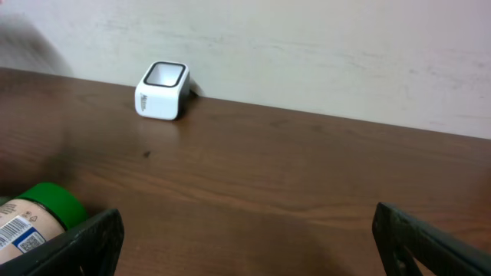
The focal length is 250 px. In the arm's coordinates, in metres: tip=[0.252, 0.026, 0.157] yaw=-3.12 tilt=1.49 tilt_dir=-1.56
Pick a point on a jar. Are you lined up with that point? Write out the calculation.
Jar: at (44, 211)
Spot straight below the gripper: below the picture
Error right in the picture: about -0.165 m
Error up in the picture: about 0.089 m
Picture right, in the arm's axes = (cos(yaw), sin(yaw)) = (cos(-3.12), sin(-3.12)) = (-1.000, -0.022)
Picture up, in the arm's axes = (-sin(yaw), cos(yaw)) = (0.022, -1.000)
Move = error right * picture right + error up * picture up = -0.165 * (-1.000, -0.022) + 0.089 * (0.022, -1.000) = (0.167, -0.085) m
New position = tip + move = (0.252, 0.026) + (0.167, -0.085) = (0.419, -0.059) m
Distance to move = sqrt(0.167^2 + (-0.085)^2) = 0.187 m
Lined up (within 0.02 m)? 0.187 >= 0.02, so no
